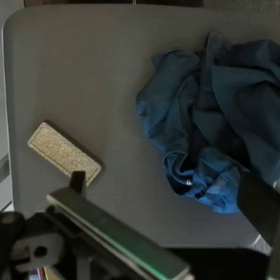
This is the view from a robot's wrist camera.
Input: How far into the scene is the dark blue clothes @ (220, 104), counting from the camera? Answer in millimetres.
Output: 417 millimetres
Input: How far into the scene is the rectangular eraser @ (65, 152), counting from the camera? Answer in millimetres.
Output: 488 millimetres
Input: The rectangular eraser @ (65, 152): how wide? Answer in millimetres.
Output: 55 millimetres
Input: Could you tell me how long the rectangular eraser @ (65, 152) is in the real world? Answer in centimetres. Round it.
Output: 13 centimetres
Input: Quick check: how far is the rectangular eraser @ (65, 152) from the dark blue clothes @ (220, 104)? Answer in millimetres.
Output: 259 millimetres
